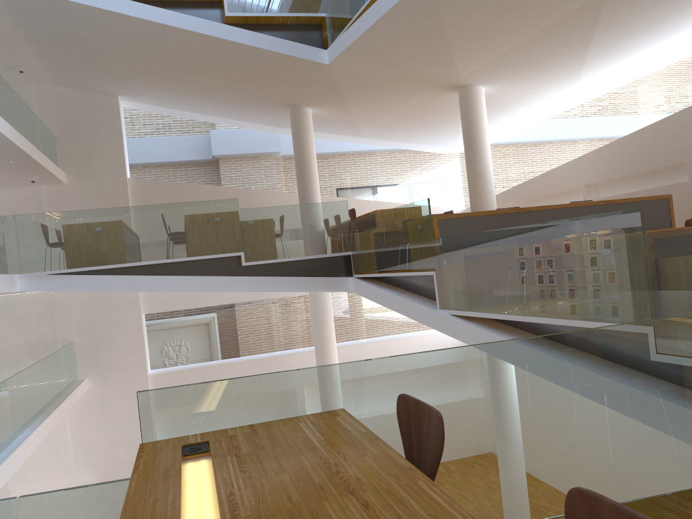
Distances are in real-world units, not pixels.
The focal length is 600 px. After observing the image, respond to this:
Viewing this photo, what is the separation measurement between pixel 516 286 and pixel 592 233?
1.03 metres

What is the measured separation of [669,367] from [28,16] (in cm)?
953

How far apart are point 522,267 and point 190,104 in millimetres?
9207

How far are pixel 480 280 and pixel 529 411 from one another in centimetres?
324

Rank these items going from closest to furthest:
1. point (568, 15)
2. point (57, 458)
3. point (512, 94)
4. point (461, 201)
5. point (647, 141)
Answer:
point (568, 15), point (647, 141), point (512, 94), point (57, 458), point (461, 201)

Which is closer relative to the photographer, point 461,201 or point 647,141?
point 647,141

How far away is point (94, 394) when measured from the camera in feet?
39.3

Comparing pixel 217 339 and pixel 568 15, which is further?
pixel 217 339

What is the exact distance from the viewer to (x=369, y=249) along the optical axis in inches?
324

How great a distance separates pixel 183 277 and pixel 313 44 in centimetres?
405

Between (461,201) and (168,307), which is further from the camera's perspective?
(461,201)

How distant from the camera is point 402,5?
6.69 meters

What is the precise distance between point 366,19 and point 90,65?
5.67 metres

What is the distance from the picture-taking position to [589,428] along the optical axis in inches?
101

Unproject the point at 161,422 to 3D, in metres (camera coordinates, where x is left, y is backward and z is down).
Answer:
(0.69, -2.25, 0.61)

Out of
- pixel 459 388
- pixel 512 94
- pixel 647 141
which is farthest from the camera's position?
pixel 512 94

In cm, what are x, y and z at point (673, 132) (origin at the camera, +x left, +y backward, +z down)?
(-447, -818, -174)

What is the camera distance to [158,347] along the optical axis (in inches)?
499

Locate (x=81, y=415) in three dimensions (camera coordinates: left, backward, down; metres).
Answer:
(5.25, -11.90, 3.09)

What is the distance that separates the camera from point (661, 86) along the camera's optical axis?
8449 mm

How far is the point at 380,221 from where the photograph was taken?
25.6 feet

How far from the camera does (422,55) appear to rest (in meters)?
8.42

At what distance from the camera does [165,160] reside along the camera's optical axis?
505 inches
